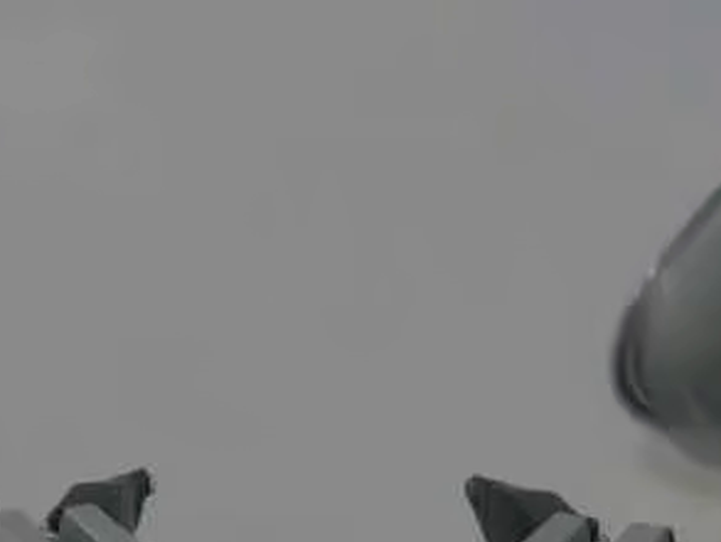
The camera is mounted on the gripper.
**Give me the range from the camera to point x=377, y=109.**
Its depth is about 0.584 m.

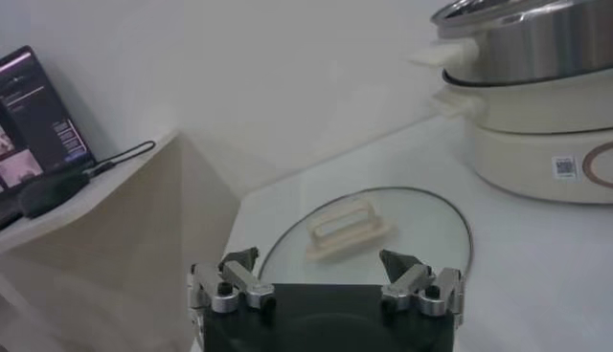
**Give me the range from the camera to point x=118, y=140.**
Its depth is about 0.680 m.

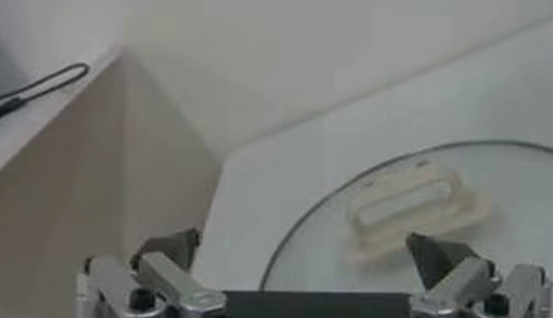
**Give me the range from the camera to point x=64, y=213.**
Its depth is about 0.809 m.

